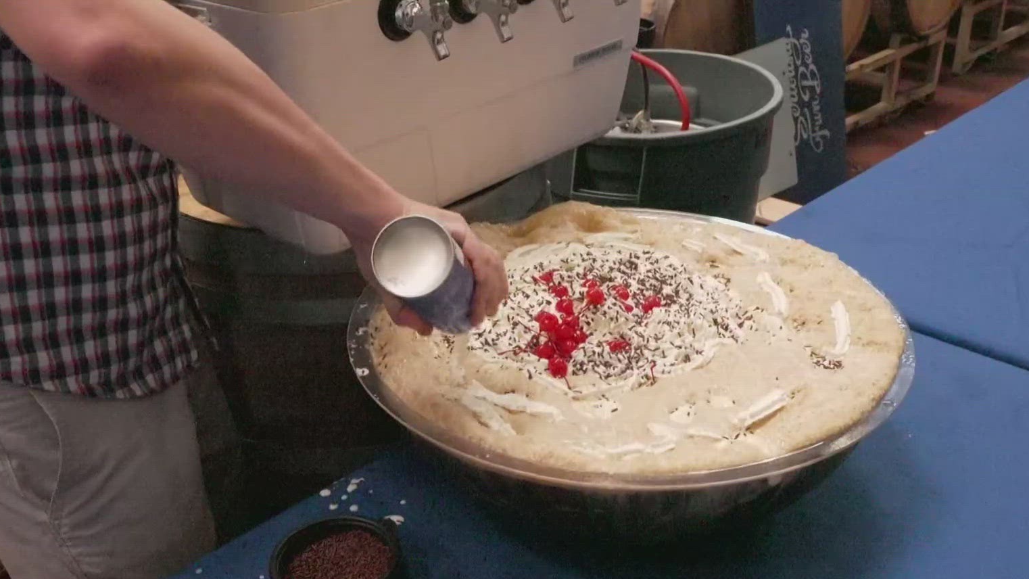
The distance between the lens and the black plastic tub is 1.76 m.
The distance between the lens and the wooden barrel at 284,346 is 1.57 m.
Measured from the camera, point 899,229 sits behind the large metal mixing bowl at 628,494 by 0.68 m.
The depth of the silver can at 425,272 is 1.18 m.
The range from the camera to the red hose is 1.83 m.
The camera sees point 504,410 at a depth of 1.26 m.
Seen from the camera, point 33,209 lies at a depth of 1.25 m.
